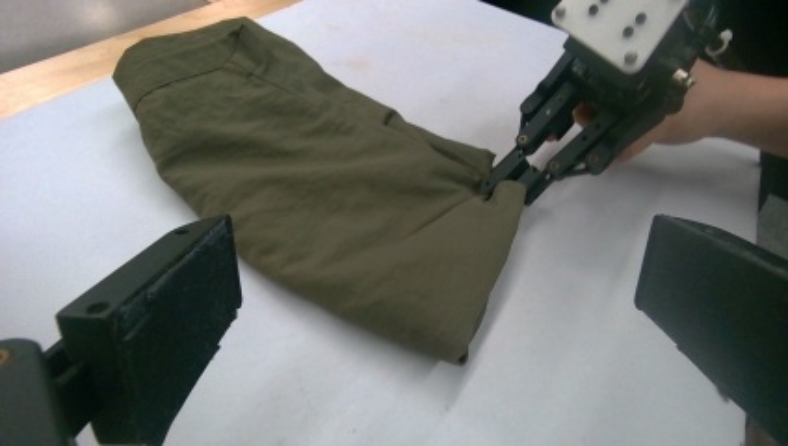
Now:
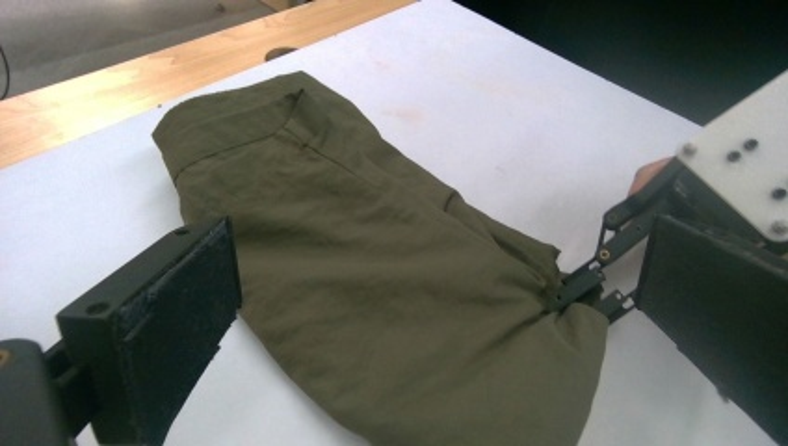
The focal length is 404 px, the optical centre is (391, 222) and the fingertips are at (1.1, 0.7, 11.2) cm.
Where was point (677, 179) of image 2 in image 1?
[575, 59]
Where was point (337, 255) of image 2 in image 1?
[284, 163]
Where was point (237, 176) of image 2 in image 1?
[188, 99]
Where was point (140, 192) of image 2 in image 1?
[110, 135]
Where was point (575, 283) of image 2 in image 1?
[500, 168]
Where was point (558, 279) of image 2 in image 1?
[490, 173]
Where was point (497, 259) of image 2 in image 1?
[430, 156]
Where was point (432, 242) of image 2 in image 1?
[370, 146]
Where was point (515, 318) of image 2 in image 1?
[449, 203]
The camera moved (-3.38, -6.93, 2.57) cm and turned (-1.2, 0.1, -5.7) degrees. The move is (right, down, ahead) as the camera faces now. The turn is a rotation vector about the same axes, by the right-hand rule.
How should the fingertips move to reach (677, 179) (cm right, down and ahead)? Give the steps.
Match in image 1: (575, 59)
Lens distortion: small
Corrected for the turn = (575, 59) rotated by (1.2, -0.1, 5.7) degrees = (591, 69)
Parallax in y = 69 − 179 = -110 px
Pixels from centre = 69 − 222 = -153 px
Depth = (focal length × move down − pixels from centre × move ahead) ÷ parallax = (404 × (-6.93) − (-153) × 2.57) ÷ (-110) = (-2799.72 − (-393.21)) ÷ (-110) = -2406.51 ÷ (-110) = 21.9 cm
Right of the camera ≈ 15.7 cm
Down from the camera ≈ -2.3 cm
From the fingertips = (right, down, depth) − fingertips = (15.7, -2.3, 21.9) − (1.1, 0.7, 11.2) = (14.6, -3.0, 10.7) cm
If I closed now, would that point be between the fingertips? no
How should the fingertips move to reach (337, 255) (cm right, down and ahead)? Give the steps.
Match in image 1: (284, 163)
Lens distortion: small
Corrected for the turn = (284, 163) rotated by (1.2, -0.1, 5.7) degrees = (290, 144)
Parallax in y = 144 − 255 = -111 px
Pixels from centre = 144 − 222 = -78 px
Depth = (focal length × move down − pixels from centre × move ahead) ÷ parallax = (404 × (-6.93) − (-78) × 2.57) ÷ (-111) = (-2799.72 − (-200.46)) ÷ (-111) = -2599.26 ÷ (-111) = 23.4 cm
Right of the camera = (x − centre x) × depth ÷ focal length = (337 − 391) × 23.4 ÷ 404 = -3.1 cm
Down from the camera = (y − centre y) × depth ÷ focal length = (255 − 222) × 23.4 ÷ 404 = 1.9 cm
From the fingertips = (right, down, depth) − fingertips = (-3.1, 1.9, 23.4) − (1.1, 0.7, 11.2) = (-4.2, 1.2, 12.2) cm
If I closed now, would that point be between the fingertips? no
